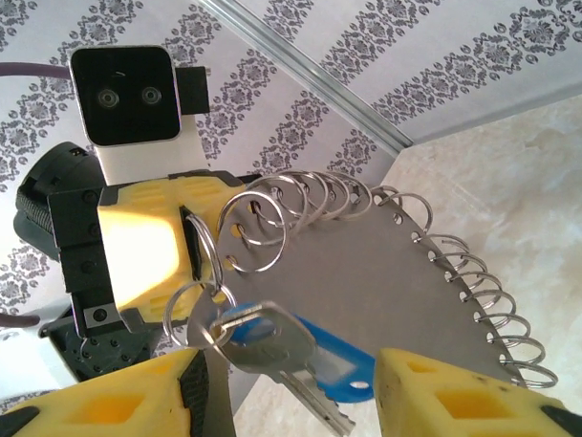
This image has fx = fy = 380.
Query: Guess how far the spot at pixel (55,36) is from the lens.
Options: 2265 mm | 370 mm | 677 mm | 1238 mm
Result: 677 mm
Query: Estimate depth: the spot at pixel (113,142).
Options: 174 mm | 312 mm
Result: 174 mm
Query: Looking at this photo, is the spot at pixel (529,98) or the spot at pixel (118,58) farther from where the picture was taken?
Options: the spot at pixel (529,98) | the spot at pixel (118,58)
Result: the spot at pixel (529,98)
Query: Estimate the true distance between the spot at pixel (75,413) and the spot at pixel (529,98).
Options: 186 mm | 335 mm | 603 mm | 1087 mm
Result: 603 mm
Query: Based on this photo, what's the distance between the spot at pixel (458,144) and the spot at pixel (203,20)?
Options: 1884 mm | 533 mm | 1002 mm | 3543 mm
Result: 533 mm
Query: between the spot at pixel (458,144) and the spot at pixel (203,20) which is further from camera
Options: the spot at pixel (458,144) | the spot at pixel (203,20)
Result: the spot at pixel (203,20)
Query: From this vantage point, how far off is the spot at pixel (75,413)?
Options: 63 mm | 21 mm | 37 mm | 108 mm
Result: 63 mm
